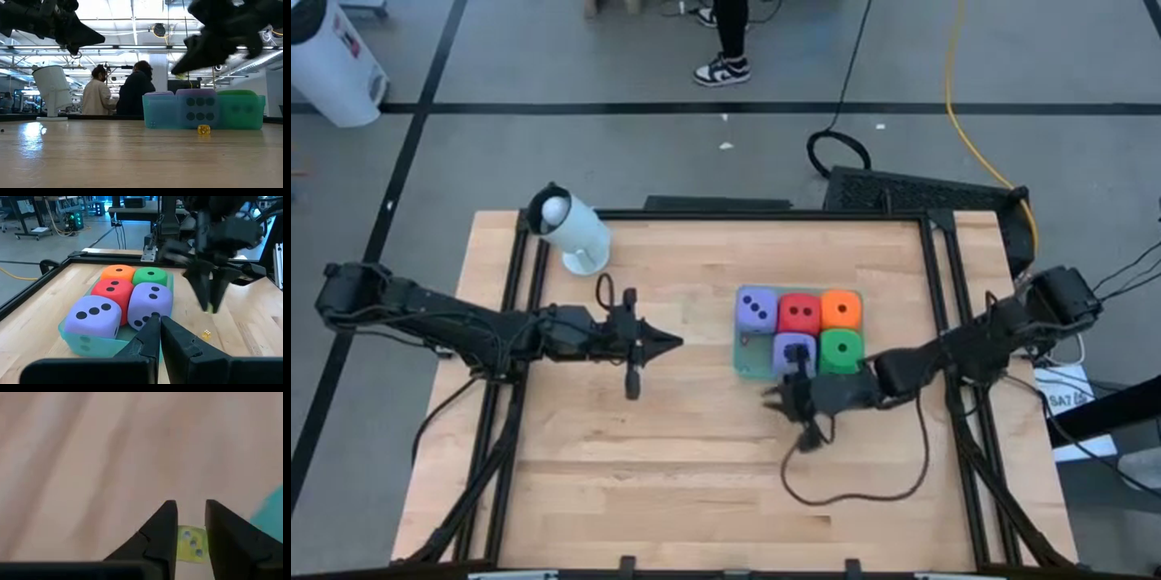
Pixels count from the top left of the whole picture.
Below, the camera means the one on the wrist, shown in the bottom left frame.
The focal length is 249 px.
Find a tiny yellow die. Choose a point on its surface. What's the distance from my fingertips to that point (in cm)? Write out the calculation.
Where the fingertips would meet: at (189, 509), depth ≈ 10.9 cm
Tiny yellow die: at (189, 543), depth ≈ 18.6 cm
Ahead = object depth − fingertip depth = 18.6 − 10.9 = 7.7 cm
Right of the fingertips ≈ 0.7 cm
Down from the fingertips ≈ 3.9 cm
Straight-line distance = √(ahead² + right² + down²) = √(7.7² + 0.7² + 3.9²) = 8.7 cm
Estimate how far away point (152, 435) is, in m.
0.23
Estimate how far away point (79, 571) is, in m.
0.04
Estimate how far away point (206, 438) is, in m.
0.24
